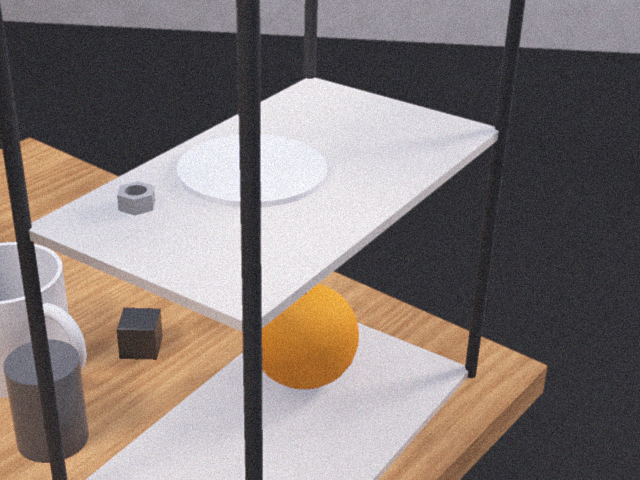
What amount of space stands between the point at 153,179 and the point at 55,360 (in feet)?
0.516

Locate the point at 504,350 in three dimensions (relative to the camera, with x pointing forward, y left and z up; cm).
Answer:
(79.6, -14.7, -8.8)

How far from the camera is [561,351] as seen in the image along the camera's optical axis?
7.217ft

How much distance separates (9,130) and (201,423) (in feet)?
0.922

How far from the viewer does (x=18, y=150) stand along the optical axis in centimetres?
51.2

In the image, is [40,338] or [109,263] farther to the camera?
[40,338]

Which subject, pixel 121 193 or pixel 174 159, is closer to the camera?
pixel 121 193

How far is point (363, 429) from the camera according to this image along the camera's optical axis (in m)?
0.702

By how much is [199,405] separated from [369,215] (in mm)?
238

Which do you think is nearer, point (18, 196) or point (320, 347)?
point (18, 196)

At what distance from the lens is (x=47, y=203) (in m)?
0.984

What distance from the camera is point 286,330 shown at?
2.286ft

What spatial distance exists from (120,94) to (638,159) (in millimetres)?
1691

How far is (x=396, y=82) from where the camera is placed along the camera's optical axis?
353.3cm

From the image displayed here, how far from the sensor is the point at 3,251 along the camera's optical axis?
760 millimetres

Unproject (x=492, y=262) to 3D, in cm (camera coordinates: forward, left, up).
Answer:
(251.2, -43.2, -5.6)

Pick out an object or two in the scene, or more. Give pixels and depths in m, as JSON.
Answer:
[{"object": "coaster", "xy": [280, 171], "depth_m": 0.593}, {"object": "nut", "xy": [136, 198], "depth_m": 0.547}]

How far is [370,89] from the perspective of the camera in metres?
3.471
